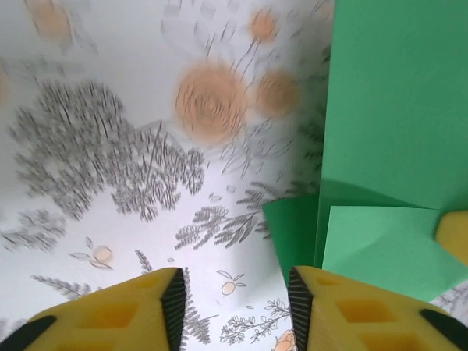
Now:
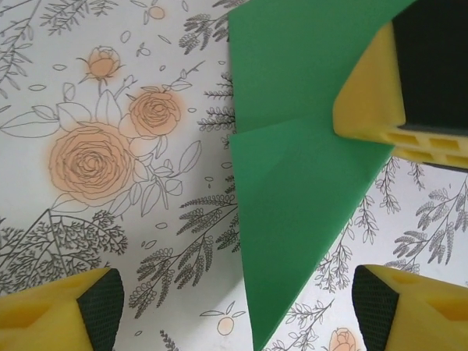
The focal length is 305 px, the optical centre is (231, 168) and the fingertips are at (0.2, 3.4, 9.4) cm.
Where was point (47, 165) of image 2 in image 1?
[180, 83]
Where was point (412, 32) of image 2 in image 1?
out of view
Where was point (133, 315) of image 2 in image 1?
[174, 244]
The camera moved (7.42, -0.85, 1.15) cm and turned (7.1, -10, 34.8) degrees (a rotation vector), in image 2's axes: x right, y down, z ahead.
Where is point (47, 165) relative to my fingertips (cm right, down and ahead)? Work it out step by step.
Match in image 1: (180, 83)
Lens distortion: small
Without the rotation = (180, 83) rotated by (-7.1, 10, -34.8) degrees = (205, 149)
Disparity in x = 205 - 47 = 158 px
Pixels from centre = 205 - 231 = -26 px
Depth = (focal length * move right - pixels from centre * move ahead) / disparity = (305 * 7.42 - (-26) * 1.15) / 158 = (2263.1 - (-29.9)) / 158 = 2293 / 158 = 14.5 cm
Right of the camera = (x - centre x) * depth / focal length = (47 - 231) * 14.5 / 305 = -8.7 cm
Down from the camera = (y - centre y) * depth / focal length = (165 - 168) * 14.5 / 305 = -0.1 cm
Offset = (right, down, depth) - fingertips = (-8.7, -0.1, 14.5) - (0.2, 3.4, 9.4) = (-8.9, -3.5, 5.1) cm
If I closed now, would that point be between the fingertips? no
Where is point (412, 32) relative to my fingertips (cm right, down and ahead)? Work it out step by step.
Match in image 1: out of view, so can't triangulate
Depth by eye: about 8.7 cm
Right of the camera = (x - centre x) * depth / focal length = (412 - 231) * 8.7 / 305 = 5.2 cm
Down from the camera = (y - centre y) * depth / focal length = (32 - 168) * 8.7 / 305 = -3.9 cm
Offset = (right, down, depth) - fingertips = (5.2, -3.9, 8.7) - (0.2, 3.4, 9.4) = (5.0, -7.3, -0.7) cm
If I closed now, would that point be between the fingertips? no
